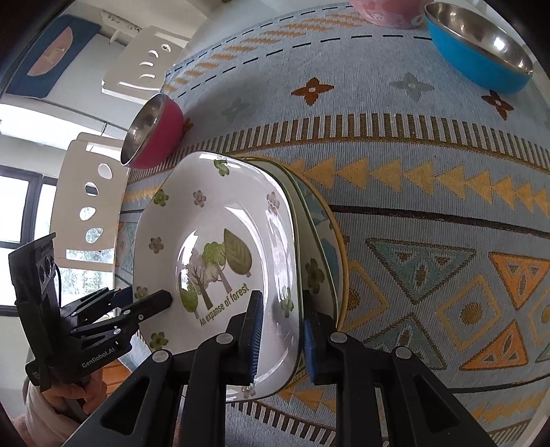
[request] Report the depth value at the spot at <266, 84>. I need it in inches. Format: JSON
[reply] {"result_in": 6.9}
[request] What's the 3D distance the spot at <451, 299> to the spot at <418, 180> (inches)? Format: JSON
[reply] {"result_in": 2.9}
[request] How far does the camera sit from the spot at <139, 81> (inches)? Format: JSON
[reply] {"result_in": 15.4}
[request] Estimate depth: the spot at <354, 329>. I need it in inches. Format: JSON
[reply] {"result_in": 4.6}
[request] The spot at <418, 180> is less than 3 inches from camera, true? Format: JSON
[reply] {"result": false}
